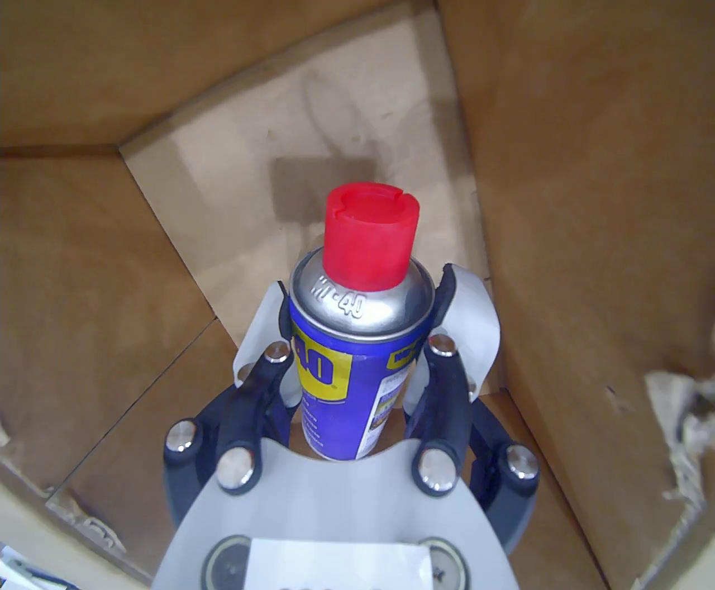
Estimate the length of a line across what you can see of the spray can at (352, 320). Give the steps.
Actual size ≈ 5.1 cm
Edge pixels: (293, 326), (430, 314)
Size in the image = √((430 - 293)² + (326 - 314)²) = 138 px
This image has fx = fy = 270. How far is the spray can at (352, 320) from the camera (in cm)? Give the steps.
Distance from the camera = focal length · actual size / size in the image = 270 · 5.1 / 138 = 10.0 cm
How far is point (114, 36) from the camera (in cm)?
8.3
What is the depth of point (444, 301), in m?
0.097
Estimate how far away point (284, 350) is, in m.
0.091
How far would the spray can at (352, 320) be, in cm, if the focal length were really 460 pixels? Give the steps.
Distance from the camera = focal length · actual size / size in the image = 460 · 5.1 / 138 = 17.0 cm
